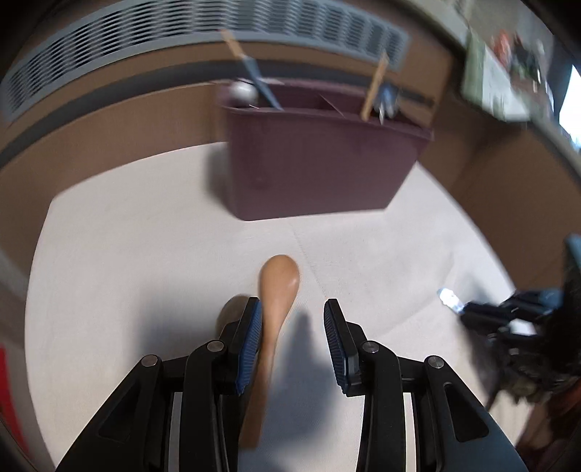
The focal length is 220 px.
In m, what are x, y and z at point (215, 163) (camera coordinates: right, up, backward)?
(-0.091, 0.097, -0.243)

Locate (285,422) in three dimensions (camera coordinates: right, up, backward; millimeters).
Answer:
(-3, -113, -110)

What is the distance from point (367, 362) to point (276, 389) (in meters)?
0.083

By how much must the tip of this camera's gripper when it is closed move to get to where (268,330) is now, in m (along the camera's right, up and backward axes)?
(-0.015, -0.023, -0.011)

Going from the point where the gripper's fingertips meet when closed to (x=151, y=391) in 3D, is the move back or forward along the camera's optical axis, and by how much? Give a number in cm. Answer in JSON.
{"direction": "back", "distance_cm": 8.2}

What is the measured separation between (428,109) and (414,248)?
0.369 m

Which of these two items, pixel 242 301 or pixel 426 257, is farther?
pixel 426 257

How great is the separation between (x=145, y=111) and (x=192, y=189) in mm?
126

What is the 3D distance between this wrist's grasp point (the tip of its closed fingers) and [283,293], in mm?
29

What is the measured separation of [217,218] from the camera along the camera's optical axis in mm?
197

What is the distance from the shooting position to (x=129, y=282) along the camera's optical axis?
0.476 feet

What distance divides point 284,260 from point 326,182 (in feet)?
0.247

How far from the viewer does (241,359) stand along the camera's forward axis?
7.2 cm

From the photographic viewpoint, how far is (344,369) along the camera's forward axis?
0.069m

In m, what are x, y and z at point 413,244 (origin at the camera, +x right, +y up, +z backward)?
(0.135, 0.001, -0.220)

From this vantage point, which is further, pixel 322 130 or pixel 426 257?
pixel 426 257

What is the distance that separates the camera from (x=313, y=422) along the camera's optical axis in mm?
112

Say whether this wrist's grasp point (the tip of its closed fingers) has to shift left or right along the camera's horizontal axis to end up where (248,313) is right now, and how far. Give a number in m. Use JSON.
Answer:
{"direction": "left", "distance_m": 0.020}

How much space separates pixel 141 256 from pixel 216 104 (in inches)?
7.89

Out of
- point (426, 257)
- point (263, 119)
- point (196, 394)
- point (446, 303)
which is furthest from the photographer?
point (426, 257)

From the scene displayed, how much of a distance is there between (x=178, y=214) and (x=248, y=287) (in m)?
0.100

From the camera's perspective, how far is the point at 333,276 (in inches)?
7.13

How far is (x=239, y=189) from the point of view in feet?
0.561

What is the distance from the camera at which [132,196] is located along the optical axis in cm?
19.6

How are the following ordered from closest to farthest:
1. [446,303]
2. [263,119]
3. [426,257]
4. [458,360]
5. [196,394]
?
[196,394], [263,119], [458,360], [446,303], [426,257]

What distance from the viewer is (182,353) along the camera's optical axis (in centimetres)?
12.6
